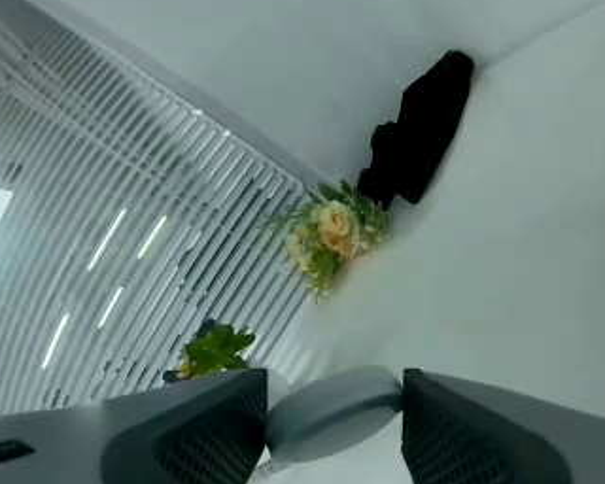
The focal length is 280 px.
Prompt: The point at (360, 428) and the point at (467, 324): which one is nearer to the camera?
Response: I'd say the point at (360, 428).

Prompt: Please compute the straight-line distance between the point at (254, 78) and the point at (467, 324). Roughly is fine.
Response: I get 521 millimetres.

Prompt: I need to know which is nearer the camera, the point at (254, 78) or the point at (551, 29).
Response: That would be the point at (551, 29).

Prompt: If you measured from the camera, how much farther would the point at (585, 99) be than the point at (233, 399)? Roughly is fine.
Response: The gap is 80 millimetres.

